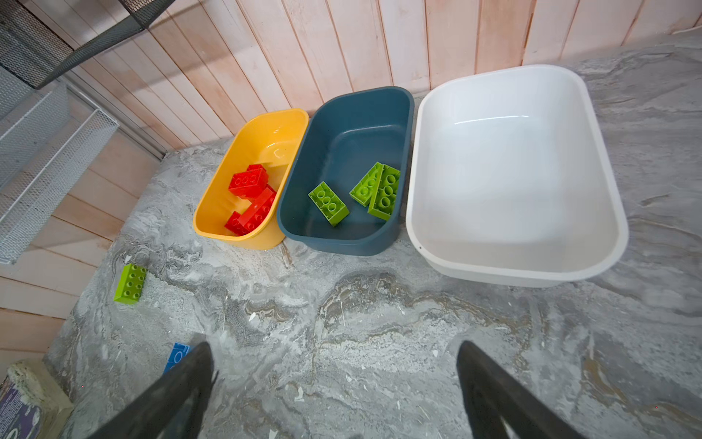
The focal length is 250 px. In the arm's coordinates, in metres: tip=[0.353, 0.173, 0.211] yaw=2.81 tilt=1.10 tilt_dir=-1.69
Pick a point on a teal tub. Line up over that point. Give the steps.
Teal tub: at (353, 132)
Spot straight below the gripper: (414, 380)
Error right in the image ≈ -0.046 m
Error up in the image ≈ 0.357 m
Image right, in the arm's axes = (cos(yaw), sin(yaw)) = (cos(2.81), sin(2.81)) = (-0.946, 0.326)
Image up, in the arm's axes = (-sin(yaw), cos(yaw)) = (-0.326, -0.946)
Move = error right × image right + error up × image up = -0.046 × (-0.946, 0.326) + 0.357 × (-0.326, -0.946) = (-0.073, -0.353) m
New position = tip + move = (0.353, 0.173) + (-0.073, -0.353) = (0.280, -0.180) m
Length of the move = √((-0.073)² + (-0.353)²) = 0.360 m
Lined up already (within 0.02 m)? 0.360 ≥ 0.02, so no
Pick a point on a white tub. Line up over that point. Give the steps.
White tub: at (490, 120)
Spot straight below the gripper: (414, 380)
Error right in the image ≈ 0.155 m
Error up in the image ≈ 0.289 m
Image right, in the arm's axes = (cos(yaw), sin(yaw)) = (cos(2.81), sin(2.81)) = (-0.946, 0.326)
Image up, in the arm's axes = (-sin(yaw), cos(yaw)) = (-0.326, -0.946)
Move = error right × image right + error up × image up = 0.155 × (-0.946, 0.326) + 0.289 × (-0.326, -0.946) = (-0.241, -0.223) m
New position = tip + move = (0.353, 0.173) + (-0.241, -0.223) = (0.112, -0.050) m
Length of the move = √((-0.241)² + (-0.223)²) = 0.328 m
Lined up already (within 0.02 m)? 0.328 ≥ 0.02, so no
